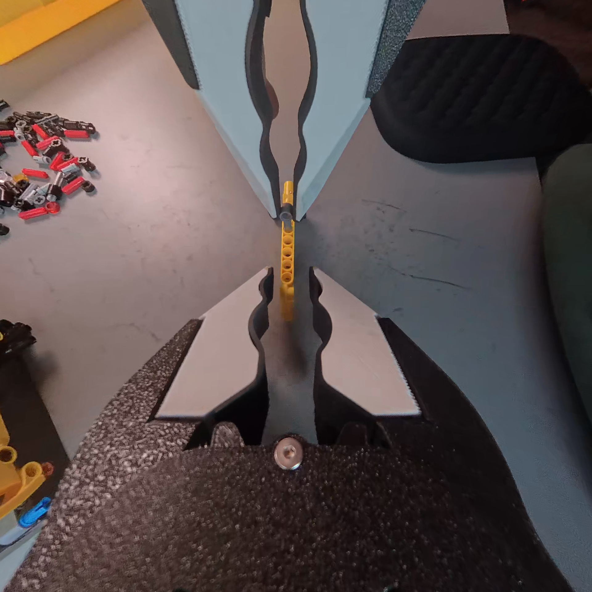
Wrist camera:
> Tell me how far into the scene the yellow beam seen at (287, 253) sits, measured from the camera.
About 0.148 metres.
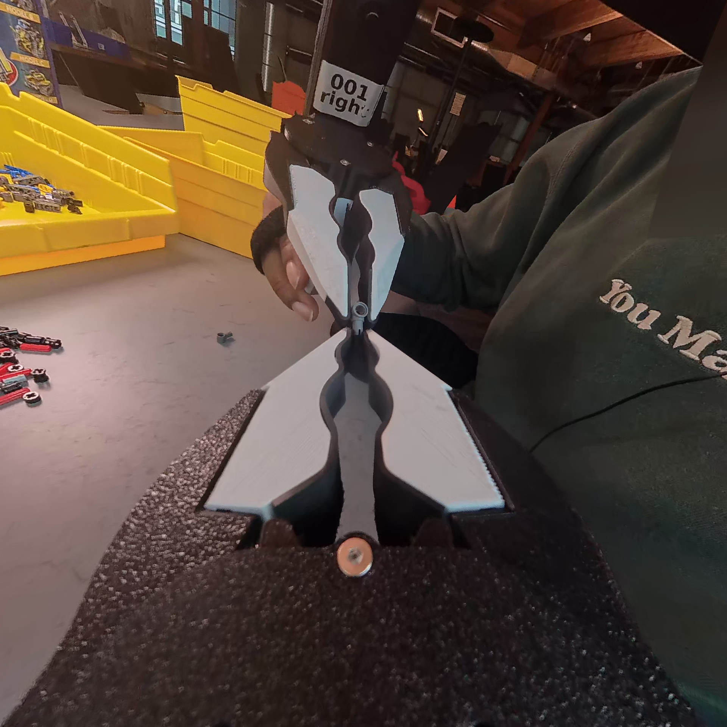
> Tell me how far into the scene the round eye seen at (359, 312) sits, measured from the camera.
About 0.146 metres.
